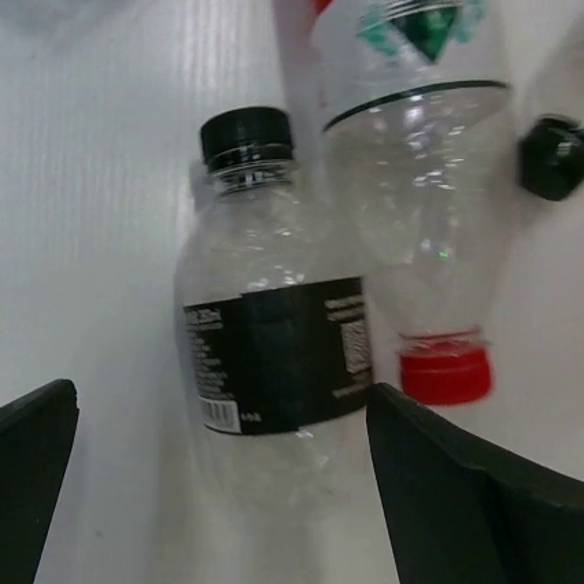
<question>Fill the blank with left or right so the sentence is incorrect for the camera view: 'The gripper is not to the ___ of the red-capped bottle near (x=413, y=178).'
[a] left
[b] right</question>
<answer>[a]</answer>
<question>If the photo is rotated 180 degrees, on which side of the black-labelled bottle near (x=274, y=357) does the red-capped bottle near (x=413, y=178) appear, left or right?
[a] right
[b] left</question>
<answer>[b]</answer>
